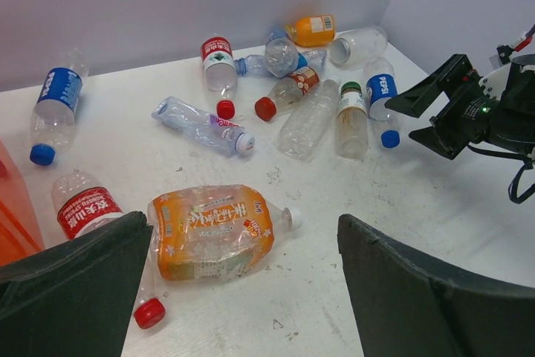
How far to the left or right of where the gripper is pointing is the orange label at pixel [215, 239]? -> 4.0 cm to the left
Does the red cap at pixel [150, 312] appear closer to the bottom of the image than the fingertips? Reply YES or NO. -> YES
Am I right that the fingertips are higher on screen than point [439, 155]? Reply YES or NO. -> NO
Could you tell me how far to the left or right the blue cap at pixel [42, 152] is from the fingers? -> 30.1 cm to the left
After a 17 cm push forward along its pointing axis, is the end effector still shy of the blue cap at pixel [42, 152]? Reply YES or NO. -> YES
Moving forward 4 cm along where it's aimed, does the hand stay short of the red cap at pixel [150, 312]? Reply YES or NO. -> NO
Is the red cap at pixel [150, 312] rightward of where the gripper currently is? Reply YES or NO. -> NO
